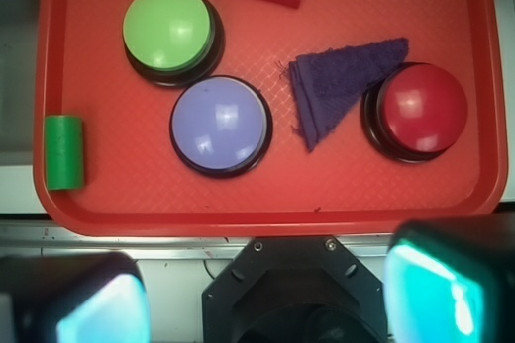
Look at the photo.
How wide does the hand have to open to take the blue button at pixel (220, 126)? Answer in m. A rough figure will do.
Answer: 0.08
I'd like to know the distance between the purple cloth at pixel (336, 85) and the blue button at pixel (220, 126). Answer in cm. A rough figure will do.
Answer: 10
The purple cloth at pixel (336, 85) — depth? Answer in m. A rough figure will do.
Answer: 0.27
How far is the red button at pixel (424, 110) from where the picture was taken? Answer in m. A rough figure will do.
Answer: 0.25
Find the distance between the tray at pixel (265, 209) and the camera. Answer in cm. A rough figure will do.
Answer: 28
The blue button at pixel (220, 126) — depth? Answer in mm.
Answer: 254
